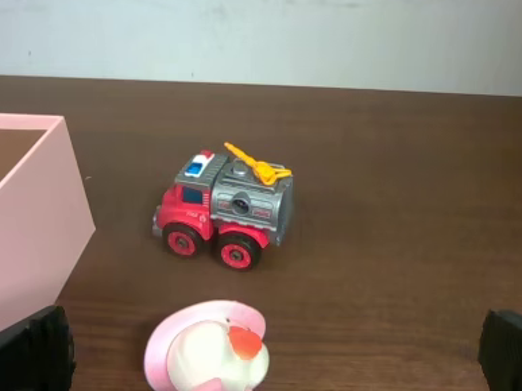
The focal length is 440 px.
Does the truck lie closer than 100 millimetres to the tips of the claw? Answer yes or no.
No
